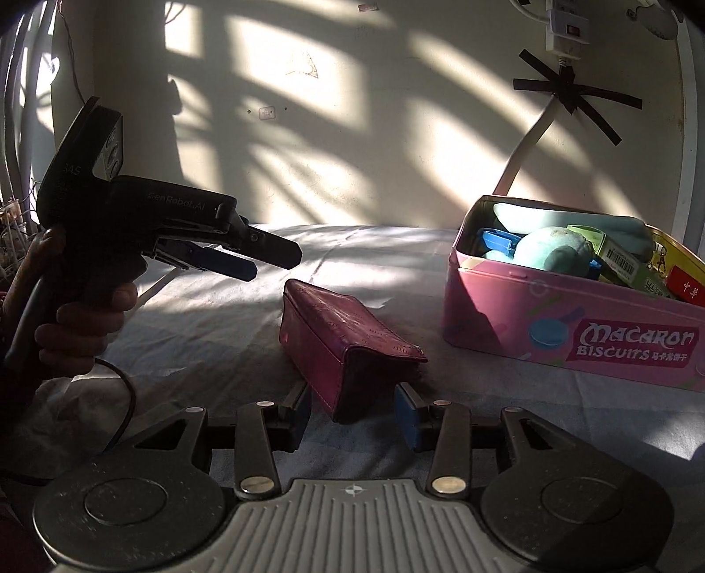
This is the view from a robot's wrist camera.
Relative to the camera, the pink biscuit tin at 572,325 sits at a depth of 18 centimetres.
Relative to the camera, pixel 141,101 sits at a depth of 53 centimetres.
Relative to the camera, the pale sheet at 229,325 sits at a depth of 28 centimetres.
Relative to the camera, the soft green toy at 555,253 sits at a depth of 19 centimetres.
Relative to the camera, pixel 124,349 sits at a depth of 25 centimetres.
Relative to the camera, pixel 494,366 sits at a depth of 21 centimetres.
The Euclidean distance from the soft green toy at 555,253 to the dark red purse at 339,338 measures 15 centimetres.
